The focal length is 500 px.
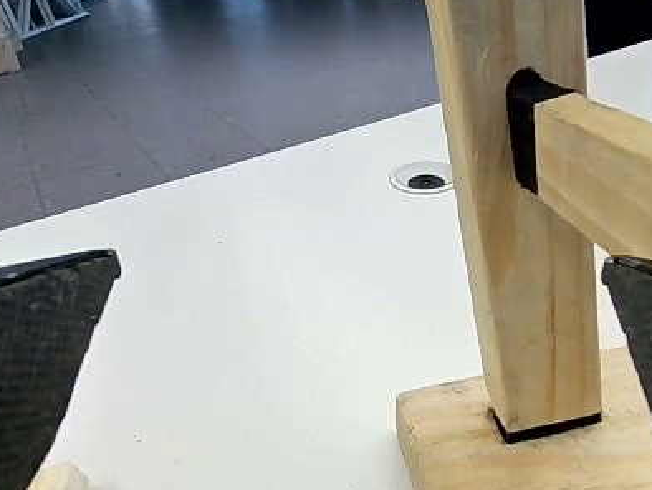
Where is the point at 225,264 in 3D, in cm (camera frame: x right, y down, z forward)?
(-6.5, 1.2, 33.7)

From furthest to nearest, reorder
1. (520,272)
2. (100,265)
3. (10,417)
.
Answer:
(520,272)
(100,265)
(10,417)

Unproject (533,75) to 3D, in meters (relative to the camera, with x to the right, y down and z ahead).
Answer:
(0.048, -0.039, 0.112)

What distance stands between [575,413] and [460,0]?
0.391 feet

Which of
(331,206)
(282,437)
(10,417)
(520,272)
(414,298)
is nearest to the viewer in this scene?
(10,417)

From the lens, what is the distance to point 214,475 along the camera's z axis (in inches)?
8.23

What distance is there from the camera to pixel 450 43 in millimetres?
111

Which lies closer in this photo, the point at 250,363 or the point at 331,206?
the point at 250,363

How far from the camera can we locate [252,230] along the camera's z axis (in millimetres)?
370

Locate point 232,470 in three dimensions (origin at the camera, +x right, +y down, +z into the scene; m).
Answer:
(-0.038, 0.092, 0.210)

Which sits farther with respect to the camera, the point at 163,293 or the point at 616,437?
the point at 163,293

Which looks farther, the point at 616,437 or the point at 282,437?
the point at 282,437

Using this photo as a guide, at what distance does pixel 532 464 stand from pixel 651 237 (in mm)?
108

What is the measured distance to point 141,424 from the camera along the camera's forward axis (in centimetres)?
23.6

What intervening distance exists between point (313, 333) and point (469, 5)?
198mm

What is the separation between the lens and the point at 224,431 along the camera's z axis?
8.94 inches

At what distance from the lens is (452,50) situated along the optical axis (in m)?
0.111

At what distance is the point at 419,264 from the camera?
31.4 cm

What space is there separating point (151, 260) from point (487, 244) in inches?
10.76

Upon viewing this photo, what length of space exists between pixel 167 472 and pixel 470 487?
0.124 meters

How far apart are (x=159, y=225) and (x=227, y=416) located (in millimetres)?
195

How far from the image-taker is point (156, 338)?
284 millimetres

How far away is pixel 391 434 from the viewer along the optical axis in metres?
0.214
